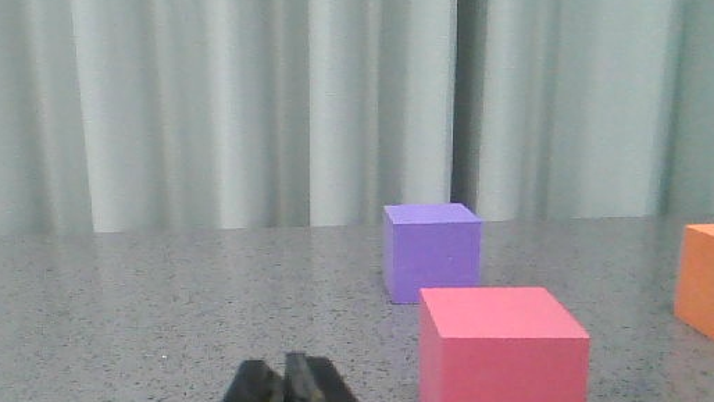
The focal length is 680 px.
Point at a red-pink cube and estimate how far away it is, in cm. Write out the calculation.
Pixel: (504, 352)
Edges: (420, 376), (586, 376)
Size in the image = 586 - 420 = 166 px
Actual size ≈ 7.5 cm
Distance = focal length · actual size / size in the image = 680 · 7.5 / 166 = 30.7 cm
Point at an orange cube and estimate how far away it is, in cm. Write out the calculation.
Pixel: (702, 269)
Edges: (700, 224), (700, 331)
Size in the image = 331 - 224 = 107 px
Actual size ≈ 6.6 cm
Distance = focal length · actual size / size in the image = 680 · 6.6 / 107 = 41.9 cm
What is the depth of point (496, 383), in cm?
28.5
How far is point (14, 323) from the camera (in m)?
0.479
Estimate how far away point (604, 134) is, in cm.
70.6
